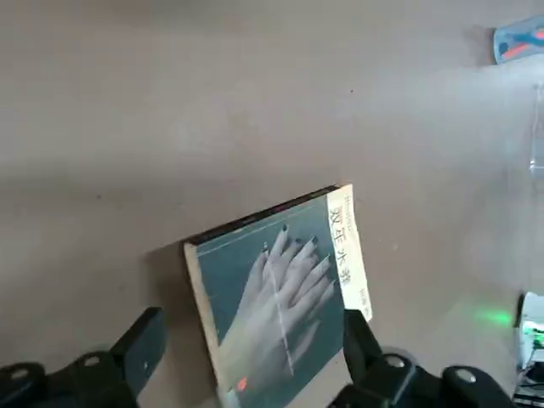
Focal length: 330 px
How far left or right should I steer the arm to line up with the book at pixel (277, 289)? -> 10mm to the right.
How far ahead of your fingertips is the book at pixel (277, 289), counting only the way the gripper faces? -> 122mm.
